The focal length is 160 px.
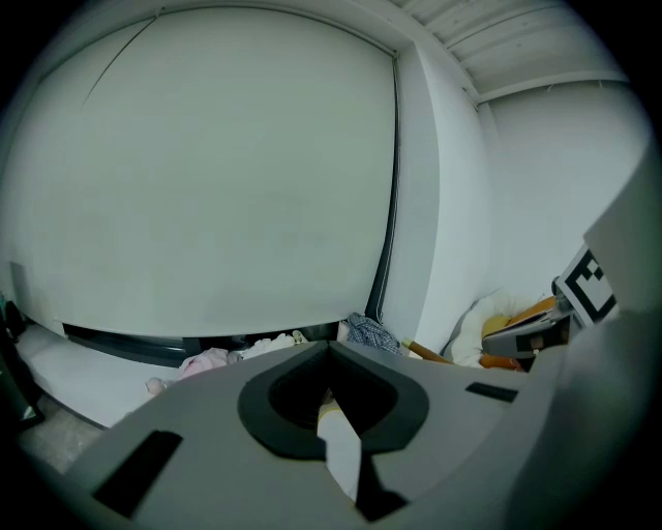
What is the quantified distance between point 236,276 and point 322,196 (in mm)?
437

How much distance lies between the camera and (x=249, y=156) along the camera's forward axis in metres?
0.429

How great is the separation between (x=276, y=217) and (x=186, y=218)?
0.300 m

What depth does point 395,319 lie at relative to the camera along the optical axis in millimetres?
714

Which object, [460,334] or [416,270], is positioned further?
[460,334]

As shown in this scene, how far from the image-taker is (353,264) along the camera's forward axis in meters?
0.724

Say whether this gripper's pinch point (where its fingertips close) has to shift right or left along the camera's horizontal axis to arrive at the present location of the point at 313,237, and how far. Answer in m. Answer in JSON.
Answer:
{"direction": "left", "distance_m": 0.062}

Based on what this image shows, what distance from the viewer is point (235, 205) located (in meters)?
0.448

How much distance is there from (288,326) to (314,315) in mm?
131

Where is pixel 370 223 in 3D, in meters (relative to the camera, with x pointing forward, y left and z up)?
(0.714, -0.206, 0.205)

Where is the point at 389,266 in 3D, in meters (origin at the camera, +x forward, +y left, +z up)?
(0.780, -0.322, -0.002)

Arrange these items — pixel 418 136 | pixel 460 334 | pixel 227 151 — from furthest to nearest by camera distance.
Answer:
pixel 460 334, pixel 418 136, pixel 227 151

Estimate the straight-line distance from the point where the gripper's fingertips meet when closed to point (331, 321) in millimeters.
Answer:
680

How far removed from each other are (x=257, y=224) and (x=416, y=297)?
2.292 feet

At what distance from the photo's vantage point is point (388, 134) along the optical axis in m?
0.649

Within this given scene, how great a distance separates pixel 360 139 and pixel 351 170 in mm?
175

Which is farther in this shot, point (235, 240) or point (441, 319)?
point (441, 319)

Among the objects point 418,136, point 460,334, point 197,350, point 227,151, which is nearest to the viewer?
point 227,151

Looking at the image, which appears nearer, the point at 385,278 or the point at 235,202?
the point at 235,202

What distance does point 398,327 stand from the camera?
0.689 m

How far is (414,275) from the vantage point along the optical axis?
63.9 cm

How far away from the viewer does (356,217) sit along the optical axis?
0.669 meters

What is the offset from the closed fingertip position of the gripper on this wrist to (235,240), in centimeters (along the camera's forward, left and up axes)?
(36.4, 31.6, 13.8)

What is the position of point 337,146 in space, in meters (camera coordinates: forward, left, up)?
(0.553, -0.042, 0.497)

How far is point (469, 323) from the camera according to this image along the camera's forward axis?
79.0cm

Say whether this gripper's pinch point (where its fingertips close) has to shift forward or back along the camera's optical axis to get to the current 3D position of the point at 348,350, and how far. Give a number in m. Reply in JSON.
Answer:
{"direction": "back", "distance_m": 0.019}

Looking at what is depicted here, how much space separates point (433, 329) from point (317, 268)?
66.7 cm
